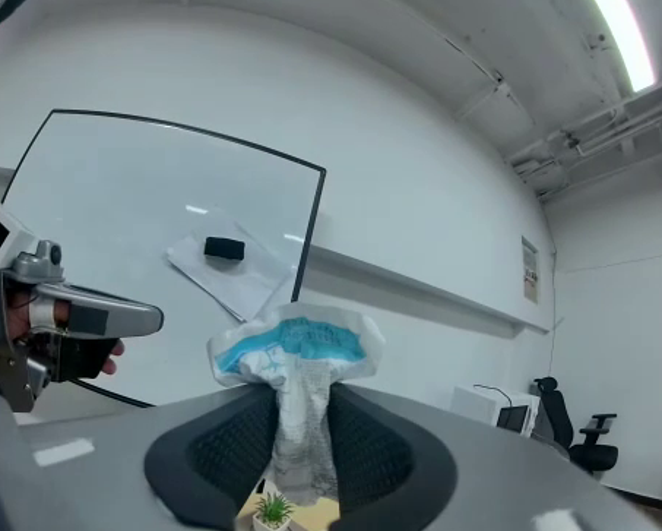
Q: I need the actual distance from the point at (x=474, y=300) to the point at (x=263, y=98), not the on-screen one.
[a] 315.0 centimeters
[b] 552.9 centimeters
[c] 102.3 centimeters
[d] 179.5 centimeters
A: d
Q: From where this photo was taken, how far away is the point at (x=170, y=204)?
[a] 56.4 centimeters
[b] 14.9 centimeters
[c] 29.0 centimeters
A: a
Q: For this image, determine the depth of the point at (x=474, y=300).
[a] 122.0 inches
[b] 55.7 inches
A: b
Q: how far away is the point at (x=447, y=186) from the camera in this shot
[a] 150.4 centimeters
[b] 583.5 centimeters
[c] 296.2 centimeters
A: a
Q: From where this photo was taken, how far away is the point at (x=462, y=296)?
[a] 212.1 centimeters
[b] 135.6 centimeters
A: b
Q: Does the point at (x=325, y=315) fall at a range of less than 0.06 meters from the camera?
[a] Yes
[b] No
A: b
